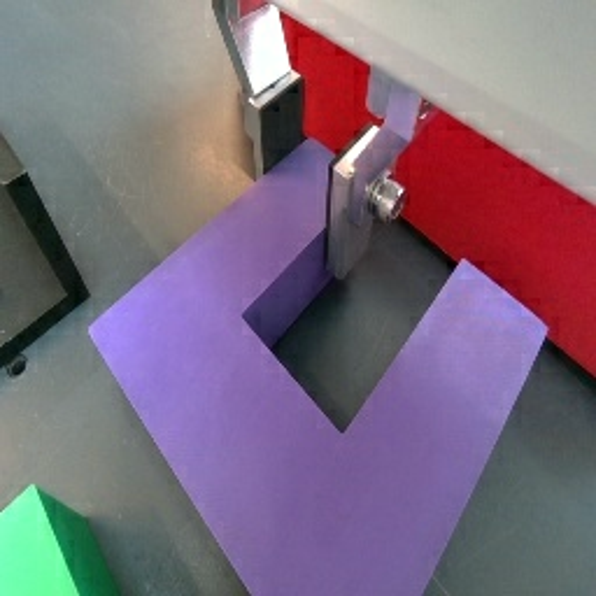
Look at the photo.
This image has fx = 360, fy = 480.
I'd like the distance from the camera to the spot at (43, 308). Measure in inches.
5.3 in
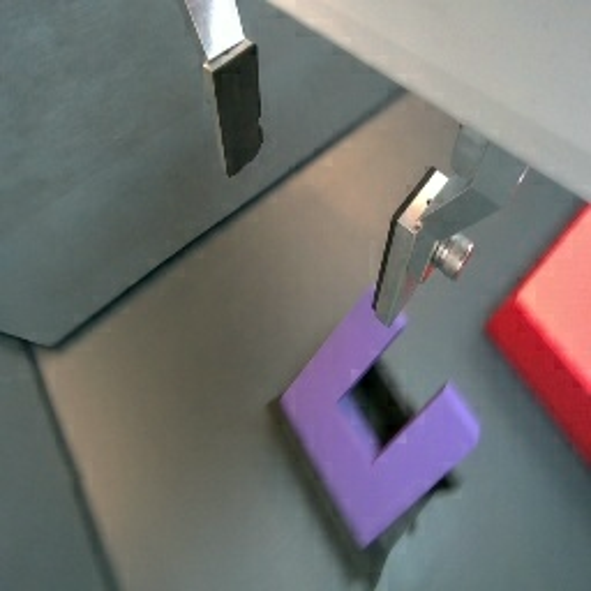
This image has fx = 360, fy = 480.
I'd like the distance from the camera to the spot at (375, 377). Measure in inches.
11.4 in
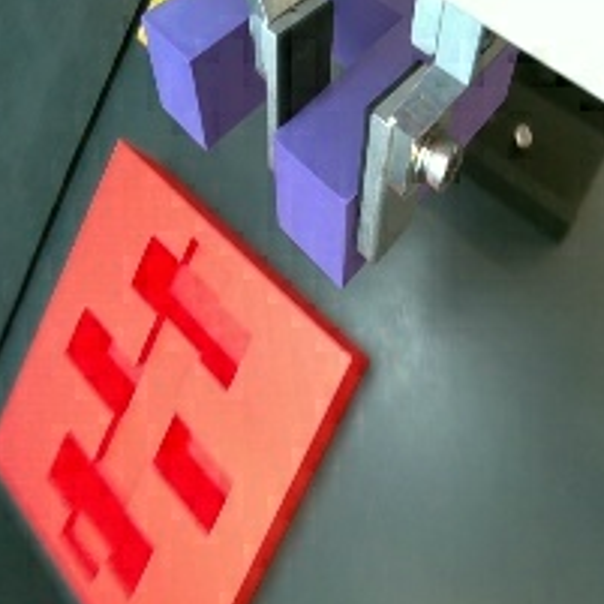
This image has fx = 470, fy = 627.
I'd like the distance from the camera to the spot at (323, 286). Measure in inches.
14.2 in
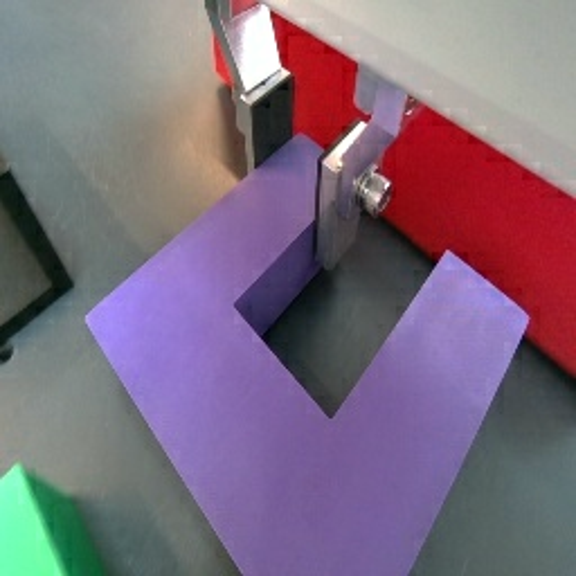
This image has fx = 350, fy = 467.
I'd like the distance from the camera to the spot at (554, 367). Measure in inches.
5.6 in
